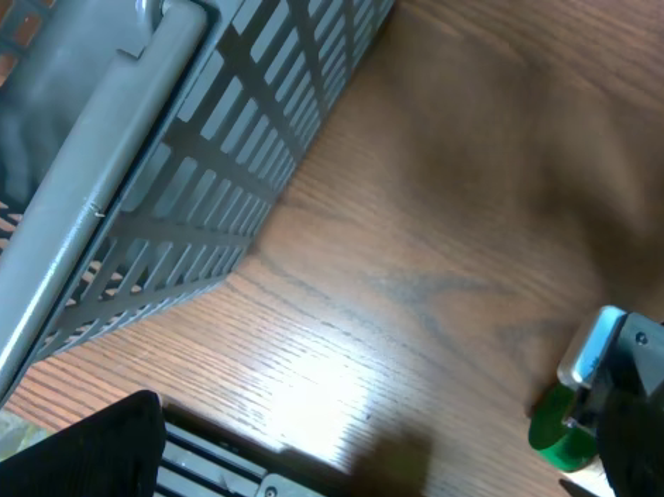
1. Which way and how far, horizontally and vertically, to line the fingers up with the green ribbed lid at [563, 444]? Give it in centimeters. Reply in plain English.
12.6 centimeters to the right and 17.8 centimeters down in the tool frame.
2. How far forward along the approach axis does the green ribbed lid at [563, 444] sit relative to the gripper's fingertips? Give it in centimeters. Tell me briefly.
14.9 centimeters forward.
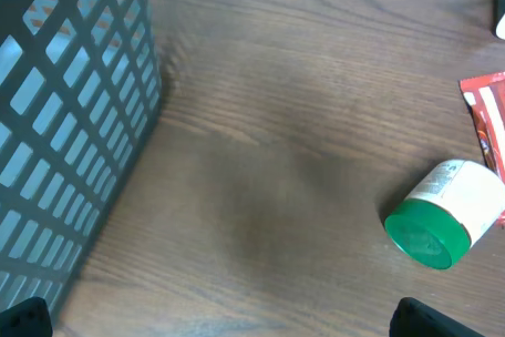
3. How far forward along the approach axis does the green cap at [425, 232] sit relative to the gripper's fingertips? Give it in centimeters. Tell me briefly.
18.3 centimeters forward.
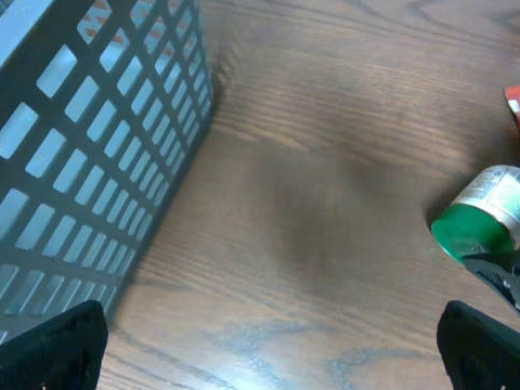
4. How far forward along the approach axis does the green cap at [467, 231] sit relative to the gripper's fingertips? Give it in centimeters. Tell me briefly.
18.7 centimeters forward.
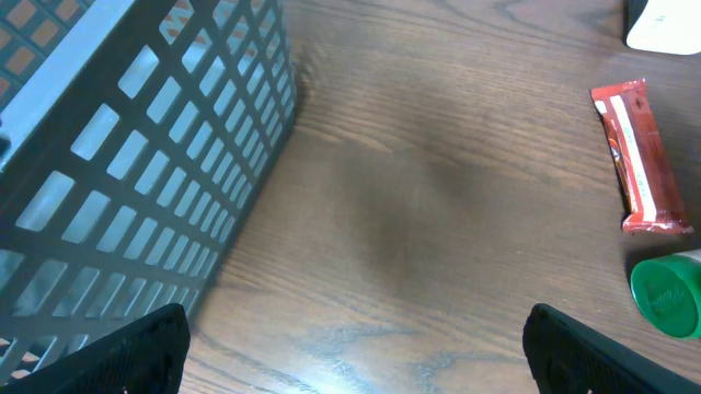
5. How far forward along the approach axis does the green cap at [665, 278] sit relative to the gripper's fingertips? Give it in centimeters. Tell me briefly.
16.2 centimeters forward.
